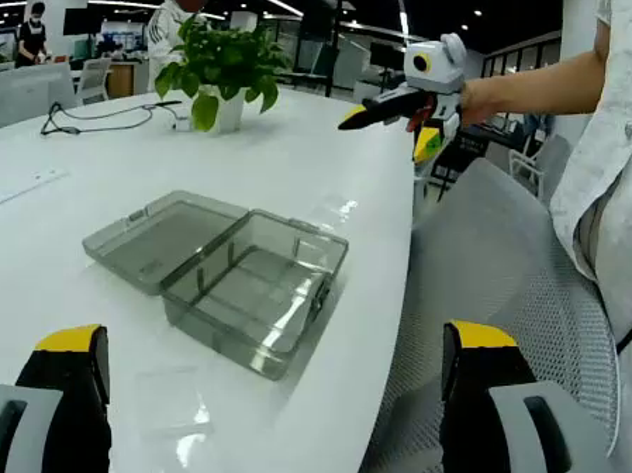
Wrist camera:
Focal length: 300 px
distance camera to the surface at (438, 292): 0.307 m
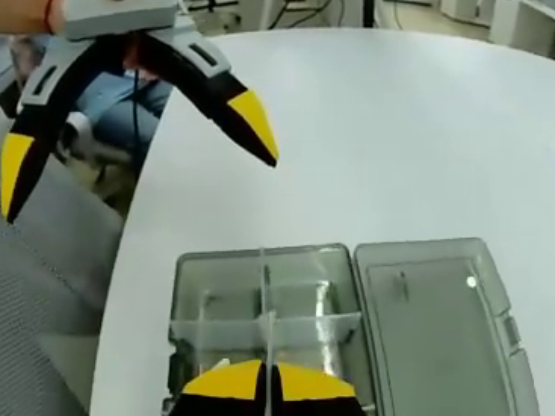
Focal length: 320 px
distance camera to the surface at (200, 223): 0.286 m
